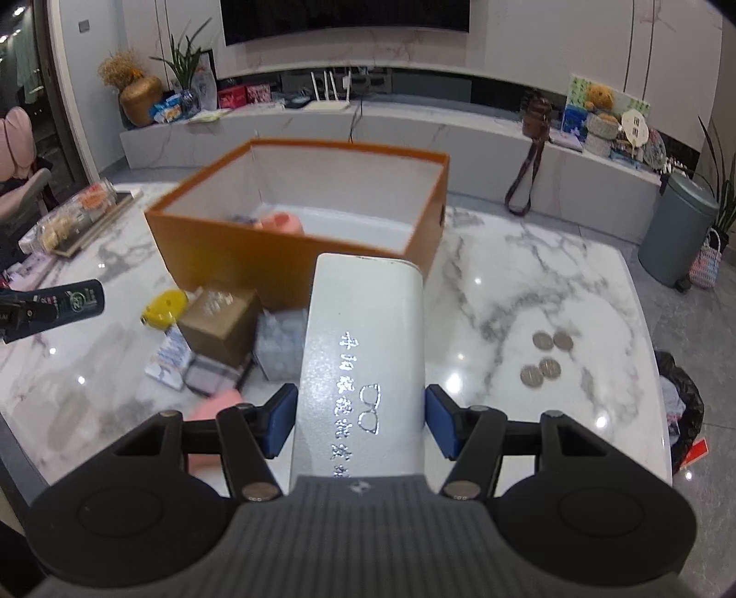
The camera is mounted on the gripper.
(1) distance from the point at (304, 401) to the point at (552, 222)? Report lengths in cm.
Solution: ~138.8 cm
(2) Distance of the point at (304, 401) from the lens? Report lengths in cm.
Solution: Roughly 11.9 cm.
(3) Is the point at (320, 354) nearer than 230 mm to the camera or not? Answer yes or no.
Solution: yes
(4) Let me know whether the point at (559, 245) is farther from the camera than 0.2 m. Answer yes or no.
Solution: yes
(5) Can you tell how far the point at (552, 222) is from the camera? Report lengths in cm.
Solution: Roughly 120.0 cm.
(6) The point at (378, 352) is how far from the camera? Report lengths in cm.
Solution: I'd estimate 12.8 cm.
